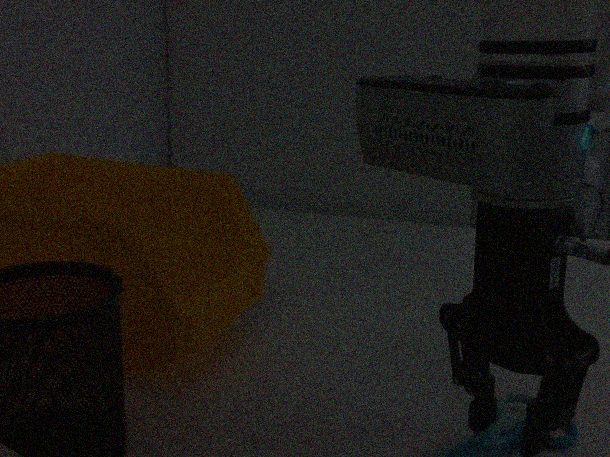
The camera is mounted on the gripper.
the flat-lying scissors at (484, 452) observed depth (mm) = 413
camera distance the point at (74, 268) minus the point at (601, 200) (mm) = -1450
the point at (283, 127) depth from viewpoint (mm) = 888
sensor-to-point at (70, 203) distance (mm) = 612
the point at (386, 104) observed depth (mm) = 353
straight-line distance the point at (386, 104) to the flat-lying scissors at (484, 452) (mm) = 211
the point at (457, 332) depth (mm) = 402
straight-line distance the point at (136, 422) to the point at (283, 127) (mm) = 512
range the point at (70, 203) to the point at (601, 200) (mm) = 1594
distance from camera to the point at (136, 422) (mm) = 448
